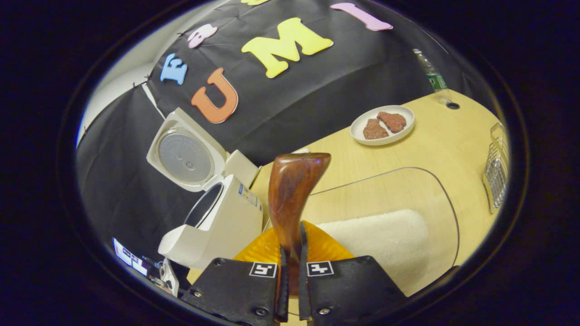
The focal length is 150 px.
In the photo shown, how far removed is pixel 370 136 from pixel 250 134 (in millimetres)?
555

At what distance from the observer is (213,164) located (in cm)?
34.6

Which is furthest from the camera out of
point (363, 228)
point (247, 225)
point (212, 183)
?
point (212, 183)

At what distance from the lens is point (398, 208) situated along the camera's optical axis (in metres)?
0.184

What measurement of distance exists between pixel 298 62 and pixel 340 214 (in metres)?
0.637

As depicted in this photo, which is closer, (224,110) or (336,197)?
(336,197)

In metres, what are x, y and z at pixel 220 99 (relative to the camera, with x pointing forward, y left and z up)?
(0.612, 0.366, 0.390)

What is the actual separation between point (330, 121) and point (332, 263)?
0.613 meters

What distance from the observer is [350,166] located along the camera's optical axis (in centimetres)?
35.8

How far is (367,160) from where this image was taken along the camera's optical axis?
1.086ft

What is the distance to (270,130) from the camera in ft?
2.200

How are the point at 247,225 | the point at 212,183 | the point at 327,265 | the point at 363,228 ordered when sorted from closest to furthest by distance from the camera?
the point at 327,265, the point at 363,228, the point at 247,225, the point at 212,183

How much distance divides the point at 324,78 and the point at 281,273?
65.1cm

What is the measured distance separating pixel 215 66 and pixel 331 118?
684 mm

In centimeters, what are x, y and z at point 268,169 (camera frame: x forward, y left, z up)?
(67.9, 10.5, -1.8)

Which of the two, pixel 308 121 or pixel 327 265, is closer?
pixel 327 265

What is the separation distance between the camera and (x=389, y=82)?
0.396m

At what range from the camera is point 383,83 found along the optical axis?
1.352ft

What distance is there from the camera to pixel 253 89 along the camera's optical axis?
57.3cm

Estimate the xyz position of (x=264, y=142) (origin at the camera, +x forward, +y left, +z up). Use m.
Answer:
(0.715, 0.132, 0.131)

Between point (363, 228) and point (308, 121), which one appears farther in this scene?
point (308, 121)

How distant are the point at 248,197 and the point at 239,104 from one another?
538mm

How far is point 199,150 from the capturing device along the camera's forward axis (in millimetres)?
310
